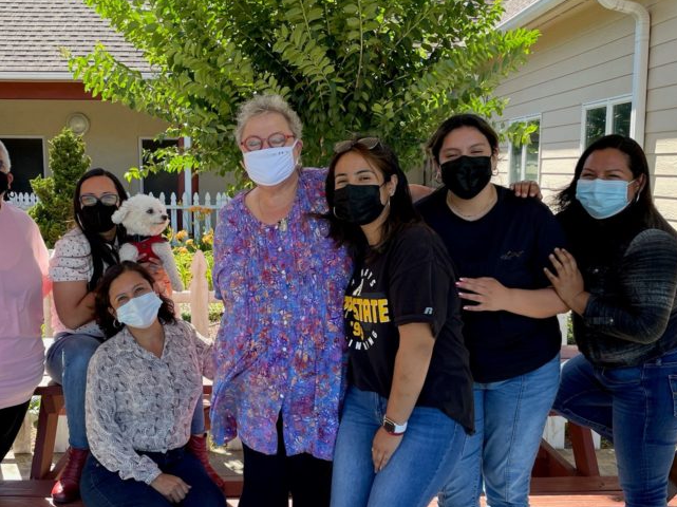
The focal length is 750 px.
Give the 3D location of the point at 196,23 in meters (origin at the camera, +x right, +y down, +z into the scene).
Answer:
(-0.73, -1.18, 3.83)

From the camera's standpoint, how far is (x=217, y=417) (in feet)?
9.23

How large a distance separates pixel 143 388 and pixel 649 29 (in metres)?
6.28

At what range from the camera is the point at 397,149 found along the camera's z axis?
423 centimetres

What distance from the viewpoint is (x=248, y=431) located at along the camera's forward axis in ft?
8.93

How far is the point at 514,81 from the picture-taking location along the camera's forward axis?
11.4 metres

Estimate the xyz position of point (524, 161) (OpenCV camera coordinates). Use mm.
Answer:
(2835, -1410, 11634)

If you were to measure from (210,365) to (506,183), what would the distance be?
1023 centimetres

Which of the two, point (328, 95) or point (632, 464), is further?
point (328, 95)

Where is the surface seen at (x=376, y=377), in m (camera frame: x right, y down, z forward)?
(0.13, 0.42, 2.53)

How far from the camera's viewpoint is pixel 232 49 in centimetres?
375

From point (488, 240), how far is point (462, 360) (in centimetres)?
46

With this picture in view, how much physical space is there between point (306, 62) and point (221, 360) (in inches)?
63.8

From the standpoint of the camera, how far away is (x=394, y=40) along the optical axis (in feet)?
13.1

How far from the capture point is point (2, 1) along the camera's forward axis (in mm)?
14943

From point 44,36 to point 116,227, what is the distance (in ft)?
40.4

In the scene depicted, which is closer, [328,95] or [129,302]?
[129,302]

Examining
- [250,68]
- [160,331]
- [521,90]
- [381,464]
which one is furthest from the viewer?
[521,90]

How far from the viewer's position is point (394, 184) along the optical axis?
258 cm

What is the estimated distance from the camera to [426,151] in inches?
116

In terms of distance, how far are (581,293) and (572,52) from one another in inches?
286

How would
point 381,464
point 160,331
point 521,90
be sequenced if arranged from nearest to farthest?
point 381,464 < point 160,331 < point 521,90
